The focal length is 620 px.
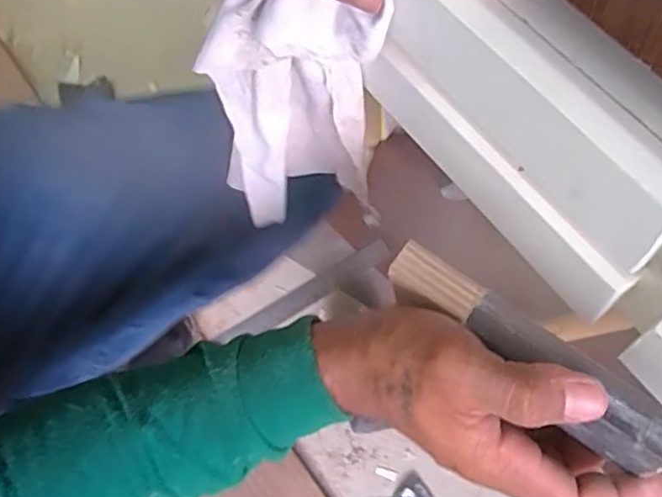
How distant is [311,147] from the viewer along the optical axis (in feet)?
1.540

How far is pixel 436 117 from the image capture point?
0.337 metres

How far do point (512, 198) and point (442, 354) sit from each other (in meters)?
0.100

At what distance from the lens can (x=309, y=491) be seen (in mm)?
668

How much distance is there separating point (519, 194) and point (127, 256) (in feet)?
0.991

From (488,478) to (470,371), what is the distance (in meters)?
0.064

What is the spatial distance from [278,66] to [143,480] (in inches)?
9.10

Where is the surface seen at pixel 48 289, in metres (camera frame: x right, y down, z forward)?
(-0.195, 0.029, 0.465)

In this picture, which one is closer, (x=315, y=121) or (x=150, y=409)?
(x=150, y=409)

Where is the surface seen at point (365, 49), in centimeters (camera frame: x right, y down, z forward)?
(1.8, -10.0, 31.4)

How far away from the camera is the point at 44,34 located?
43.61 inches

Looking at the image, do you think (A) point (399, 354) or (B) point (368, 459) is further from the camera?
(B) point (368, 459)

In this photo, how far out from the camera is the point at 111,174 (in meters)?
0.484

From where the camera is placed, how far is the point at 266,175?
0.423m

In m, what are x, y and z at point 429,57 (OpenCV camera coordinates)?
(0.049, -0.094, 0.305)

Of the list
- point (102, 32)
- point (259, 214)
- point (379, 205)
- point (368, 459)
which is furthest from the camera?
point (102, 32)

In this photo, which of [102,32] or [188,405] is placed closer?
[188,405]

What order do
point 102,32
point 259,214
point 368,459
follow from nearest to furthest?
point 259,214
point 368,459
point 102,32

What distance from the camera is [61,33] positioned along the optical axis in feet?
3.636

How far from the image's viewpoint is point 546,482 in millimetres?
270

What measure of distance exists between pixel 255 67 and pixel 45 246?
0.701 ft

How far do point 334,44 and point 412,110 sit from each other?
0.062 metres

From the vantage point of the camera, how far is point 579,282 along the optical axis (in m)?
0.300
